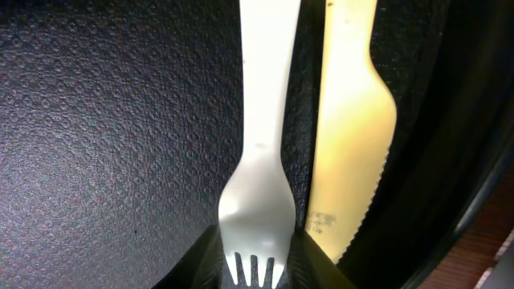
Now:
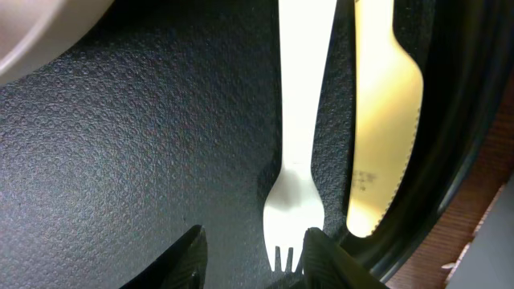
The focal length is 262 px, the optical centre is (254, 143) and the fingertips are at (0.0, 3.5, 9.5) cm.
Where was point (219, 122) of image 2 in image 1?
[173, 110]
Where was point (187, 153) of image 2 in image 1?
[134, 150]
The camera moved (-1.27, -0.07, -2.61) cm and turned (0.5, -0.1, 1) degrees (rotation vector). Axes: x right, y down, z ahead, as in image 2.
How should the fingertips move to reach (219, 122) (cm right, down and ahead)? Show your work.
Same point in image 1: (173, 110)
Lens distortion: small
With the camera's turn undone = (173, 110) rotated by (-0.5, 0.1, -1) degrees = (173, 114)
Parallax in x = 173 - 219 = -46 px
Pixels from centre = 173 - 254 = -81 px
Depth = (focal length × move right - pixels from centre × move ahead) / parallax = (262 × (-1.27) - (-81) × (-2.61)) / (-46) = (-332.74 - 211.41) / (-46) = -544.15 / (-46) = 11.8 cm
Right of the camera = (x - centre x) × depth / focal length = (219 - 254) × 11.8 / 262 = -1.6 cm
Down from the camera = (y - centre y) × depth / focal length = (122 - 143) × 11.8 / 262 = -0.9 cm
From the fingertips = (right, down, depth) - fingertips = (-1.6, -0.9, 11.8) - (0.0, 3.5, 9.5) = (-1.6, -4.4, 2.3) cm
Between the fingers? no
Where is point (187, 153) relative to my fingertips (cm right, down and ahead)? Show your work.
Same point in image 1: (134, 150)
Lens distortion: small
With the camera's turn undone = (134, 150) rotated by (-0.5, 0.1, -1) degrees = (135, 154)
Parallax in x = 135 - 187 = -52 px
Pixels from centre = 135 - 254 = -119 px
Depth = (focal length × move right - pixels from centre × move ahead) / parallax = (262 × (-1.27) - (-119) × (-2.61)) / (-52) = (-332.74 - 310.59) / (-52) = -643.33 / (-52) = 12.4 cm
Right of the camera = (x - centre x) × depth / focal length = (187 - 254) × 12.4 / 262 = -3.2 cm
Down from the camera = (y - centre y) × depth / focal length = (153 - 143) × 12.4 / 262 = 0.5 cm
From the fingertips = (right, down, depth) - fingertips = (-3.2, 0.5, 12.4) - (0.0, 3.5, 9.5) = (-3.2, -3.0, 2.9) cm
Between the fingers? no
